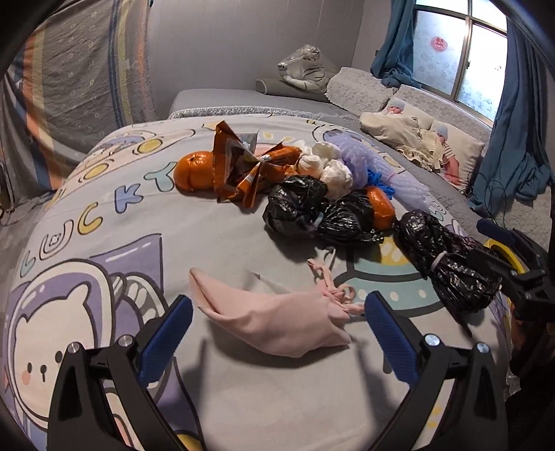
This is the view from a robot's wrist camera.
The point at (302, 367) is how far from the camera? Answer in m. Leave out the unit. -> 0.117
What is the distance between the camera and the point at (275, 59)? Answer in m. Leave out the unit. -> 1.620
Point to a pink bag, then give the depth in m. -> (278, 321), 0.107 metres
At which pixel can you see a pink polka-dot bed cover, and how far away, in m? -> No pink polka-dot bed cover in this image
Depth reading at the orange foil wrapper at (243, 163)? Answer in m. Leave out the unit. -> 0.228
